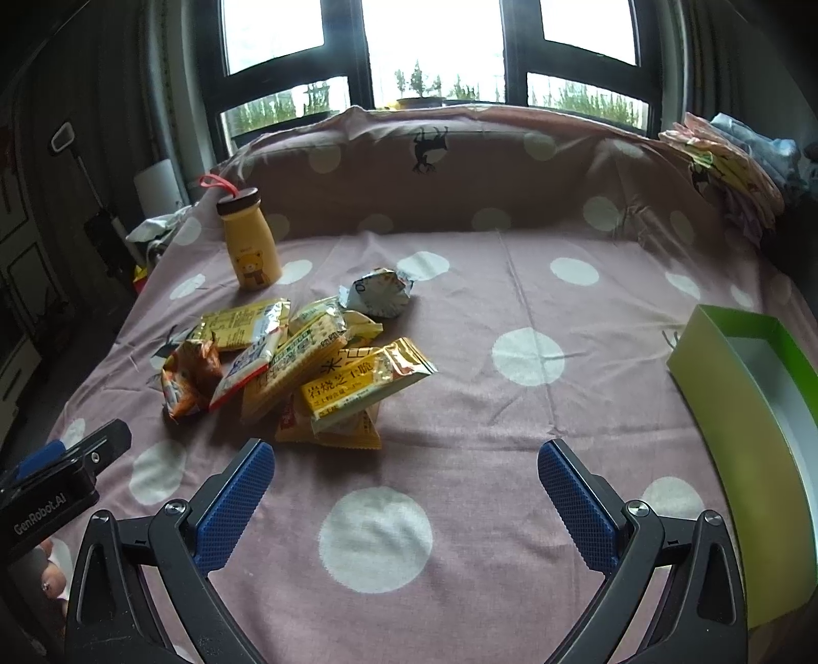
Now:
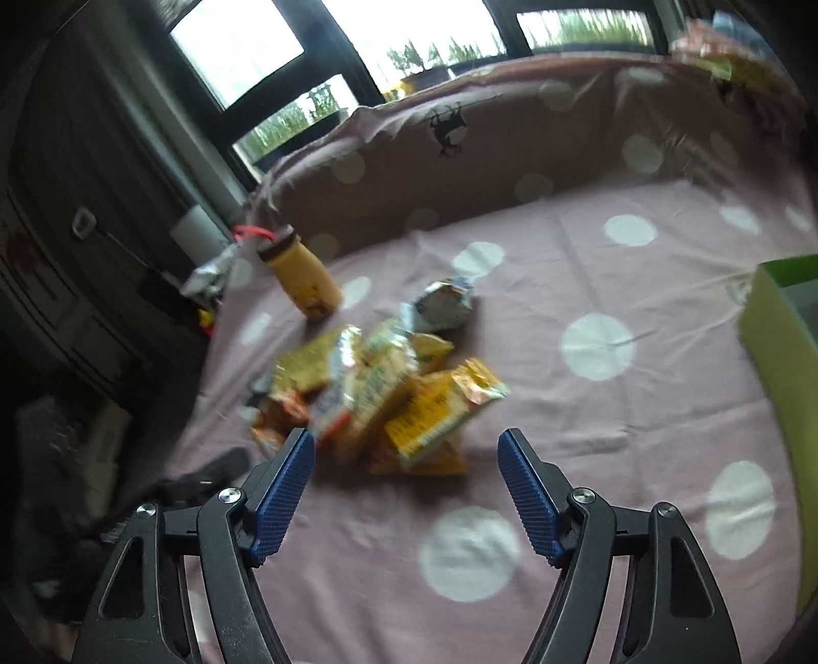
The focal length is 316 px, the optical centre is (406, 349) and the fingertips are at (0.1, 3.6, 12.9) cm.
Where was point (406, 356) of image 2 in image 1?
[337, 323]
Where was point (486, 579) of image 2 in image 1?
[394, 569]
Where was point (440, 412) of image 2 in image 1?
[363, 379]
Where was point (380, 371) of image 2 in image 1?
[308, 333]
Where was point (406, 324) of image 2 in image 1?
[341, 300]
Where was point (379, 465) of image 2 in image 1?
[286, 430]
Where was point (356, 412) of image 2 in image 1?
[273, 370]
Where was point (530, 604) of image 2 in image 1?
[445, 602]
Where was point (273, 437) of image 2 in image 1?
[179, 382]
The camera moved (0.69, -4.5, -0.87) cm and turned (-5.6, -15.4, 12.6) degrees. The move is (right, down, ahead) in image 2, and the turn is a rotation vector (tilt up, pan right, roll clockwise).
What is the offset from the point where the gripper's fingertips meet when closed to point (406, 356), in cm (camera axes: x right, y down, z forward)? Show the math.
Same point in image 1: (337, 323)
Lens distortion: small
With the camera's turn undone = (337, 323) rotated by (5.6, 15.4, -12.6) degrees = (415, 299)
Shift in y = 299 - 356 = -57 px
Pixels from centre = 299 - 349 = -50 px
Depth = (focal length * move down - pixels from centre * move ahead) / shift = (316 * (-4.5) - (-50) * (-0.87)) / (-57) = (-1422 - 43.5) / (-57) = -1465.5 / (-57) = 25.7 cm
Right of the camera = (x - centre x) * depth / focal length = (406 - 406) * 25.7 / 316 = 0.0 cm
Down from the camera = (y - centre y) * depth / focal length = (356 - 349) * 25.7 / 316 = 0.6 cm
From the fingertips = (right, down, depth) - fingertips = (0.0, 0.6, 25.7) - (0.1, 3.6, 12.9) = (-0.1, -3.0, 12.8) cm
Between the fingers? no
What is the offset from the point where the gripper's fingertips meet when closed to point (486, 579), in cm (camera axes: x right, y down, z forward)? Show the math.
Same point in image 1: (394, 569)
Lens distortion: too large to triangulate
Depth ~ 15.7 cm
Right of the camera ~ 5.1 cm
Down from the camera ~ 14.6 cm
From the fingertips = (right, down, depth) - fingertips = (5.1, 14.6, 15.7) - (0.1, 3.6, 12.9) = (5.0, 11.0, 2.8) cm
Between the fingers? no
